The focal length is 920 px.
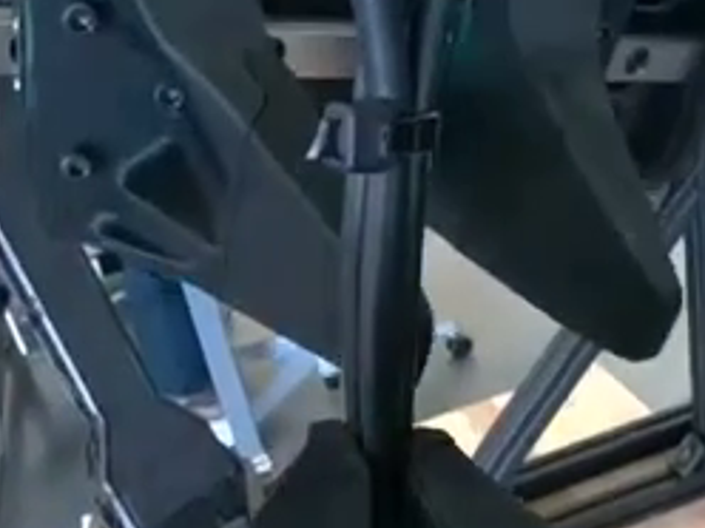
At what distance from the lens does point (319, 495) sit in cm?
8.4

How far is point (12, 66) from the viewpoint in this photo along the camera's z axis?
0.488ft

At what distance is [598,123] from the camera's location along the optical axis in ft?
0.460

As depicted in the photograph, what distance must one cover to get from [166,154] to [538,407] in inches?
17.42

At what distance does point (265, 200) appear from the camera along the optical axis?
4.81 inches

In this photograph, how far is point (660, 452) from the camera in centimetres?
65.7

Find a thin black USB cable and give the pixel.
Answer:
(373,237)

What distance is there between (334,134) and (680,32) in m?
0.129

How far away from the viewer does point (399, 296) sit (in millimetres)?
99

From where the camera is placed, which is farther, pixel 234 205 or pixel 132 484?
pixel 132 484

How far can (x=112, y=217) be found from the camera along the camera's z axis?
0.154 metres

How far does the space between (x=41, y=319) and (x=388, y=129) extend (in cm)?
42.9

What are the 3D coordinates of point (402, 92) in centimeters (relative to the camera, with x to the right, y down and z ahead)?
(0.5, -1.7, 9.5)

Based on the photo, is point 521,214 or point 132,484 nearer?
point 521,214

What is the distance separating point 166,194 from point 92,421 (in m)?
0.373

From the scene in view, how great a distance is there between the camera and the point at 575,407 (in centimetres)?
73.3

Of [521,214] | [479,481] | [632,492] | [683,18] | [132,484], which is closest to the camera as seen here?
[479,481]

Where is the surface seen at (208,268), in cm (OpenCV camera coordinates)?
(-2.2, 0.1, 13.9)
